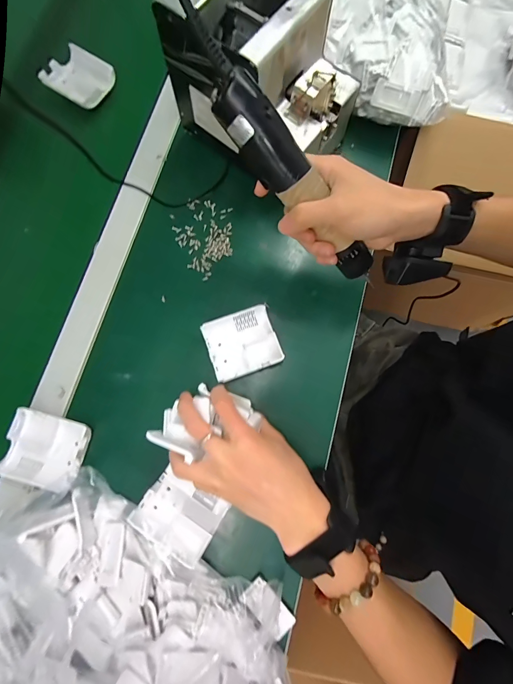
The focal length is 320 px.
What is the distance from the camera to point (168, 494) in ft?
1.118

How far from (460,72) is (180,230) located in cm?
52.8

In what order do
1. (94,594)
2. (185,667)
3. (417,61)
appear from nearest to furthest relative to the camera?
(185,667) < (94,594) < (417,61)

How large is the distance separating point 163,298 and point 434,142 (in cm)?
44.3

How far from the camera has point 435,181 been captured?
509 millimetres

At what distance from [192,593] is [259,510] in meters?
0.114

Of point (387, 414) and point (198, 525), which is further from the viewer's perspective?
point (387, 414)

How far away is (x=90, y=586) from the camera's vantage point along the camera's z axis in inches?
12.83

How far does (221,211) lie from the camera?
0.421 metres

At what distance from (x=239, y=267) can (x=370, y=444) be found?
307mm

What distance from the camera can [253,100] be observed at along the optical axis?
0.243 metres

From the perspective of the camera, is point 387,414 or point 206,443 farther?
point 387,414

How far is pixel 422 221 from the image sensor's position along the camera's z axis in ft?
0.921

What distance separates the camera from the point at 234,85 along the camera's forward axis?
23.8cm

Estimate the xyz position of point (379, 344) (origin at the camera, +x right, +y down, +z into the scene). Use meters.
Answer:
(0.196, 0.004, 0.508)

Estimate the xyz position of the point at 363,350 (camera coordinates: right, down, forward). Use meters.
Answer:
(0.172, 0.015, 0.515)

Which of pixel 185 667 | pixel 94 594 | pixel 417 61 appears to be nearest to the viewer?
pixel 185 667

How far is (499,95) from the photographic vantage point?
0.534 metres

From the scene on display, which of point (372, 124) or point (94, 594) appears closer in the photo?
point (94, 594)

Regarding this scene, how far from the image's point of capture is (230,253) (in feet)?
1.342

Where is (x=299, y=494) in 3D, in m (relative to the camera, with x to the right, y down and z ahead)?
(0.037, 0.131, 0.272)

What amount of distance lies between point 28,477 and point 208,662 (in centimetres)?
24.8

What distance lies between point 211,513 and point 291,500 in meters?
0.110
